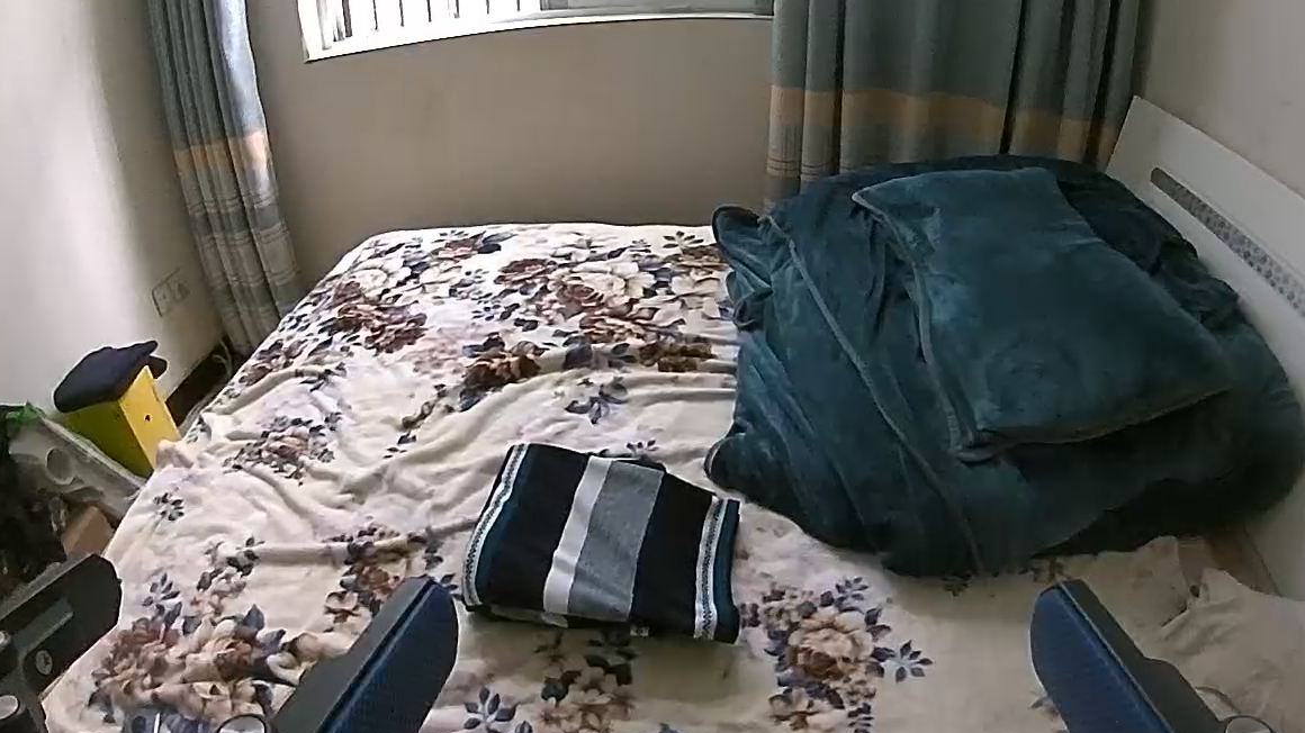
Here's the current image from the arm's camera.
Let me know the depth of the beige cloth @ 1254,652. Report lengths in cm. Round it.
~68 cm.

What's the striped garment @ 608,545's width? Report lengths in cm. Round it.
~35 cm.

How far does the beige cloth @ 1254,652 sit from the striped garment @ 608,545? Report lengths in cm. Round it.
~88 cm.

